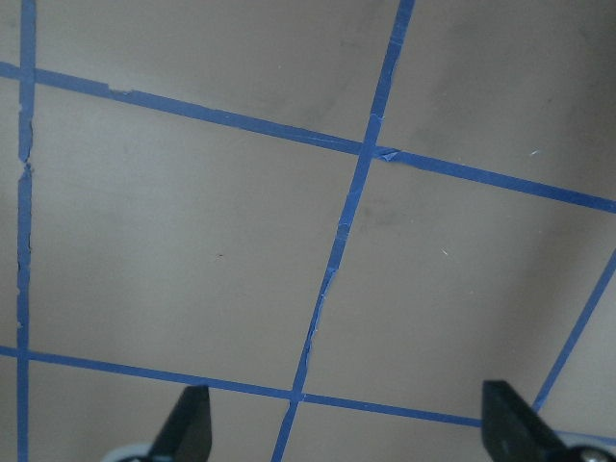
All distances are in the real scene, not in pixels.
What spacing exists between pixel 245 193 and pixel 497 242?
20.9 cm

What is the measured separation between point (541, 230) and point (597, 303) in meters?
0.097

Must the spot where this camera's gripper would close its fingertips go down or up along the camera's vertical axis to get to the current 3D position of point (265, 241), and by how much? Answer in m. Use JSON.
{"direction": "up", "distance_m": 0.051}

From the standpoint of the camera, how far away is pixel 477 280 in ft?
1.256

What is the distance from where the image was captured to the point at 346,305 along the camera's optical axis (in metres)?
0.385

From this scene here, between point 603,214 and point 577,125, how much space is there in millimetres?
82

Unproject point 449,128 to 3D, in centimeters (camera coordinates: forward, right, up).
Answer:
(33.3, 10.4, 7.8)

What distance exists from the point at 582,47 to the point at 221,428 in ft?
1.443

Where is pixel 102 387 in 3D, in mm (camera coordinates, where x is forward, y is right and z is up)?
(404, -188, -140)

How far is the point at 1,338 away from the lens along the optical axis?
1.246 feet

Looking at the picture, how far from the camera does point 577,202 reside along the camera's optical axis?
36.0 centimetres

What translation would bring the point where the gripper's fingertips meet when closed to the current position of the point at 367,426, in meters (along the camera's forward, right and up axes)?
(0.278, 0.044, -0.133)

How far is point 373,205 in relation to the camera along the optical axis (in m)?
0.353

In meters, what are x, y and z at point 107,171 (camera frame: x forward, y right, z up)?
(0.331, -0.150, 0.045)

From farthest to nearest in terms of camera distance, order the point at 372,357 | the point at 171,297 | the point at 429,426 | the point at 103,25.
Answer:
the point at 429,426
the point at 372,357
the point at 171,297
the point at 103,25

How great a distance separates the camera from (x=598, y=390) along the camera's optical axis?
436mm

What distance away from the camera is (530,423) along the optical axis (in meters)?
0.117

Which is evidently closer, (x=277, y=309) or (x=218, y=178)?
(x=218, y=178)

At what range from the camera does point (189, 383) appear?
40.7cm

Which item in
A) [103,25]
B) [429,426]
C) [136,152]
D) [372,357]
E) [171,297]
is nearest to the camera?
[103,25]

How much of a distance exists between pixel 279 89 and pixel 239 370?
9.71 inches

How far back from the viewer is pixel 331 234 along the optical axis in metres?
0.360

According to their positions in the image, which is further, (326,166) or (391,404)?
(391,404)

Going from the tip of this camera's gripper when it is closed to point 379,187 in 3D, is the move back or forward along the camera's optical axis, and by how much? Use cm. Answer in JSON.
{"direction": "forward", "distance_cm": 18.7}

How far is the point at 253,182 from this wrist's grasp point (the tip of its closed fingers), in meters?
0.211

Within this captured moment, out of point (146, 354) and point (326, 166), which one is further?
point (146, 354)

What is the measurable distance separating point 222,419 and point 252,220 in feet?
0.670
